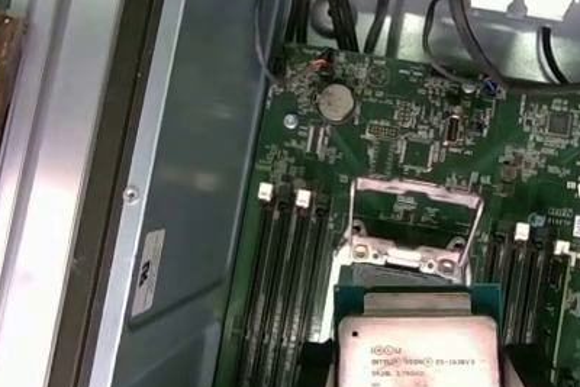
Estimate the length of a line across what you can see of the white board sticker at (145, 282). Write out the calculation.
Real size ≈ 3.1 cm
Edge pixels: (140, 313), (154, 231)
Size in pixels = √((154 − 140)² + (313 − 231)²) = 83 px
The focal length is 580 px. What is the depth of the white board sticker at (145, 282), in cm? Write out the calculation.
Depth = focal length × real size ÷ size in pixels = 580 × 3.1 ÷ 83 = 21.7 cm
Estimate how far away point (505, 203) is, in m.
0.312
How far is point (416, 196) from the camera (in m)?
0.315
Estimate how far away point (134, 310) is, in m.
0.202
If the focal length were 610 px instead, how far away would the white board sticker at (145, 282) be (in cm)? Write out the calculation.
Depth = focal length × real size ÷ size in pixels = 610 × 3.1 ÷ 83 = 22.8 cm
